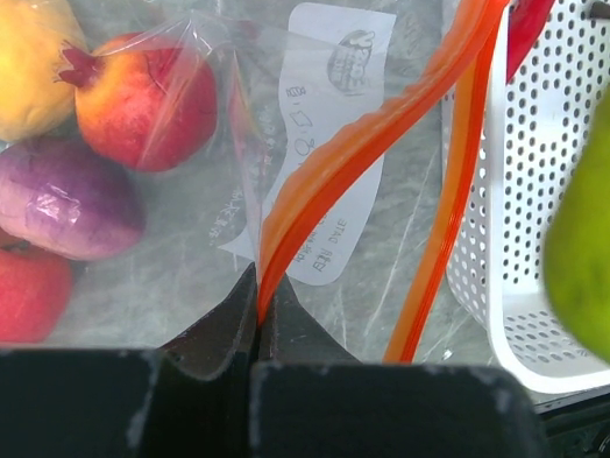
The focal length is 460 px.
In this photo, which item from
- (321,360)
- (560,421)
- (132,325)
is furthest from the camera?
(560,421)

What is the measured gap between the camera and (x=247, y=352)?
8.0 centimetres

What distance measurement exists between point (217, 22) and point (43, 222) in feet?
0.51

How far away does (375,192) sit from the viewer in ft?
1.09

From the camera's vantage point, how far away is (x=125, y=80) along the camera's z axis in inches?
8.01

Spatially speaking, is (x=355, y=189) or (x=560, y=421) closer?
(x=355, y=189)

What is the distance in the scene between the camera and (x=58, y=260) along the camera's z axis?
23.4 cm

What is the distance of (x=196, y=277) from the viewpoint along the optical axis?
305 mm

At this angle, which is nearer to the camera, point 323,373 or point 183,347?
point 323,373

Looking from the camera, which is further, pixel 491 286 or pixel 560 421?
pixel 560 421

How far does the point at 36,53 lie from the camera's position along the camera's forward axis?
0.642 feet

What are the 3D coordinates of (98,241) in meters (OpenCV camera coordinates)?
(-0.099, 0.006, 0.214)

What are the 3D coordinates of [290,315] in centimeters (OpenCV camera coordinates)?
(-0.3, 1.9, 10.0)

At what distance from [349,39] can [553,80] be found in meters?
0.17

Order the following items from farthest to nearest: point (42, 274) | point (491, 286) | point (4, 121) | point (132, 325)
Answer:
point (132, 325), point (491, 286), point (42, 274), point (4, 121)

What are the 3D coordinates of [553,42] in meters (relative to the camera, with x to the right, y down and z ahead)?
(0.185, -0.139, 0.341)

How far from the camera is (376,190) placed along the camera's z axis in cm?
33.1

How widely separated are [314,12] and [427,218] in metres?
0.17

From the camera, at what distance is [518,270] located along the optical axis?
38.2 centimetres

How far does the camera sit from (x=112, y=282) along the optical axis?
0.29 meters

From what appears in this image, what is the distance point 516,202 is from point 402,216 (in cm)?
9.8

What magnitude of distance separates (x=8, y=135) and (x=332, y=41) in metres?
0.20

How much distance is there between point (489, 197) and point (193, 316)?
0.663 feet
